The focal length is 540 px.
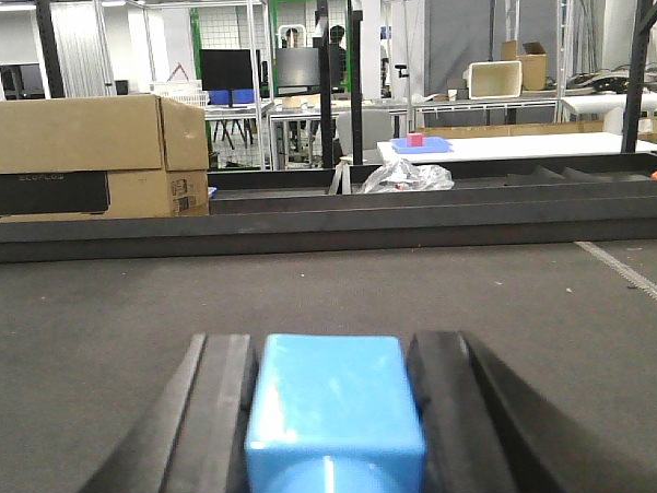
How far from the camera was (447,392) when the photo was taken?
3.62 inches

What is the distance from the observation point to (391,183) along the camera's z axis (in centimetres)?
166.9

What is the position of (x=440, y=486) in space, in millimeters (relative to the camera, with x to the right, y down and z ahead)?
(15, 33, 76)

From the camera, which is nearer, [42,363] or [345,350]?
[345,350]

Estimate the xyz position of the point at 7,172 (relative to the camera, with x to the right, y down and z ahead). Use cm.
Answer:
(-58.8, -13.7, 99.6)

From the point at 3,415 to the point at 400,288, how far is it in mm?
522

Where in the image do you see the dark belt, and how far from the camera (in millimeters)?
(112, 300), 840 millimeters

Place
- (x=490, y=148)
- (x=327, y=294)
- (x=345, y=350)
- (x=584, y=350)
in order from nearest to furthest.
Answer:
(x=345, y=350) < (x=584, y=350) < (x=327, y=294) < (x=490, y=148)

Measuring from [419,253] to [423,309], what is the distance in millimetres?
226

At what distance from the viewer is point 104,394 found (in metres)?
0.60

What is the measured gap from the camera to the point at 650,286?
2.562 feet

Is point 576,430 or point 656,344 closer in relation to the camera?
point 576,430

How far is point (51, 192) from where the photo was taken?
3.305 feet

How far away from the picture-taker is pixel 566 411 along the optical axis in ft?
1.74

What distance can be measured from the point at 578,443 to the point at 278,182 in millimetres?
1679

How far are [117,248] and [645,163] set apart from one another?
59.72 inches

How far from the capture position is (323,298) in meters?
0.80

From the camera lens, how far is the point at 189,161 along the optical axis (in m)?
1.10

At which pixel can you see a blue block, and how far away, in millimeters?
[332, 403], 89 millimeters
